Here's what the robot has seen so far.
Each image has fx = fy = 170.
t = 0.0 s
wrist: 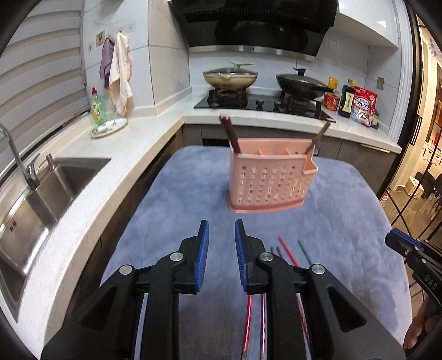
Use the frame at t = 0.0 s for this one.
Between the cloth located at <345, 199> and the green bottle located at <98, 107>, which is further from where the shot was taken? green bottle
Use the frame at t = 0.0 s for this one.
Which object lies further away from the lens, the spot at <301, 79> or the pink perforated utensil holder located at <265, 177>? spot at <301, 79>
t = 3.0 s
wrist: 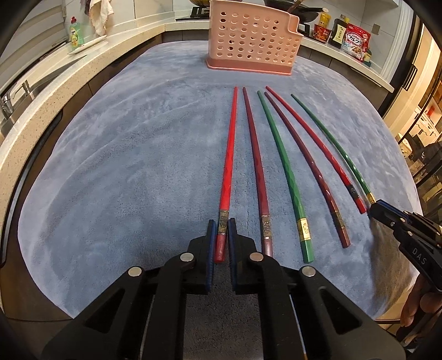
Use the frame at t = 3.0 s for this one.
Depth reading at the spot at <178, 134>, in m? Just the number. 0.176
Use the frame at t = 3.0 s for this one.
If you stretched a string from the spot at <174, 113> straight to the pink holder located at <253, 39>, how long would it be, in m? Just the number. 0.209
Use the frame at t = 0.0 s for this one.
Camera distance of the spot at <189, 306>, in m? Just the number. 0.210
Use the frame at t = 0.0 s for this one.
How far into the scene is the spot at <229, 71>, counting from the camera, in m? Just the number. 0.776
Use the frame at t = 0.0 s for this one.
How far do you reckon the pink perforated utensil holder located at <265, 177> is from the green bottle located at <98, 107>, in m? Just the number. 0.917
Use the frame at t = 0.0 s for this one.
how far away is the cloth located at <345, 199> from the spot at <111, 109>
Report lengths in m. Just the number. 1.098
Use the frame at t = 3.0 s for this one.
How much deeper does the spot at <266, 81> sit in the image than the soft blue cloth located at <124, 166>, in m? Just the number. 0.118
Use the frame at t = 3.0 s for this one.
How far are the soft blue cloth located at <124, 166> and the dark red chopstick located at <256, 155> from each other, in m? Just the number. 0.133
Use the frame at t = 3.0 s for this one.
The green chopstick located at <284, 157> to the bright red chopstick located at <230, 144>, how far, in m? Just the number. 0.058
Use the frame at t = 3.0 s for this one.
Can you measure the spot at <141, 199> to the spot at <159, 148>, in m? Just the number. 0.057
